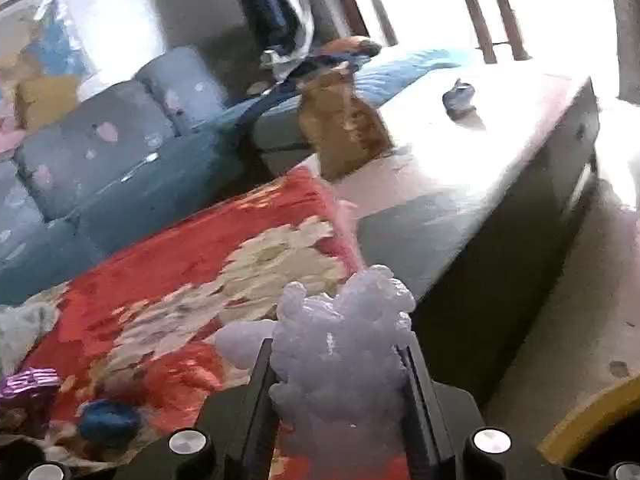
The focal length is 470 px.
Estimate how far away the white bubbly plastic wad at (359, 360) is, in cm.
9.9
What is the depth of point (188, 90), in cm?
284.4
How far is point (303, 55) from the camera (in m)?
2.61
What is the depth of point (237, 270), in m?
0.56
